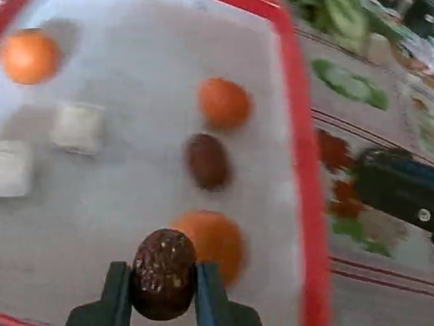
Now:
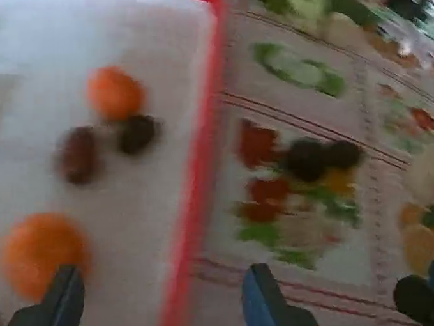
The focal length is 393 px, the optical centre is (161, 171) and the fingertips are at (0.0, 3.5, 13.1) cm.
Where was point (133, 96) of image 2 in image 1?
[242, 104]
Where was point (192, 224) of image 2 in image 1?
[314, 220]
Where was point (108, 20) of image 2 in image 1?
[184, 30]
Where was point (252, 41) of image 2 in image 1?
[310, 57]
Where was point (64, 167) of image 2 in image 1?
[191, 169]
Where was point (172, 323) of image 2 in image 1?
[321, 304]
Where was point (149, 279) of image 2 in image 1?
[289, 269]
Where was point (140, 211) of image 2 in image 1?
[265, 208]
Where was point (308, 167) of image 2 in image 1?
[375, 171]
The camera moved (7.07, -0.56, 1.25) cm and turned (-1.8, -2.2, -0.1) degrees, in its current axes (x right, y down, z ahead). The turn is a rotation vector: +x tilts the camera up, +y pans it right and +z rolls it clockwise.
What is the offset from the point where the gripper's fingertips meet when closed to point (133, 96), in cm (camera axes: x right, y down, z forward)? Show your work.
Match in image 1: (242, 104)
Lens distortion: small
Without the rotation = (242, 104) rotated by (1.8, 2.2, 0.1) degrees = (259, 91)
Parallax in x = 259 − 133 = 126 px
Pixels from centre = 259 − 161 = 98 px
Depth = (focal length × move right − pixels from centre × move ahead) ÷ parallax = (393 × 7.07 − 98 × 1.25) ÷ 126 = (2778.51 − 122.5) ÷ 126 = 2656.01 ÷ 126 = 21.1 cm
Right of the camera = (x − centre x) × depth ÷ focal length = (133 − 161) × 21.1 ÷ 393 = -1.5 cm
Down from the camera = (y − centre y) × depth ÷ focal length = (96 − 171) × 21.1 ÷ 393 = -4.0 cm
From the fingertips = (right, down, depth) − fingertips = (-1.5, -4.0, 21.1) − (0.0, 3.5, 13.1) = (-1.5, -7.5, 8.0) cm
Would the fingertips close on that exact spot? no
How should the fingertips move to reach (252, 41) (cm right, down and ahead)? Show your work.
Match in image 1: (310, 57)
Lens distortion: too large to triangulate
Depth by eye ≈ 30.2 cm
Right of the camera ≈ 7.5 cm
Down from the camera ≈ -10.6 cm
From the fingertips = (right, down, depth) − fingertips = (7.5, -10.6, 30.2) − (0.0, 3.5, 13.1) = (7.5, -14.1, 17.1) cm
Would the fingertips close on that exact spot? no
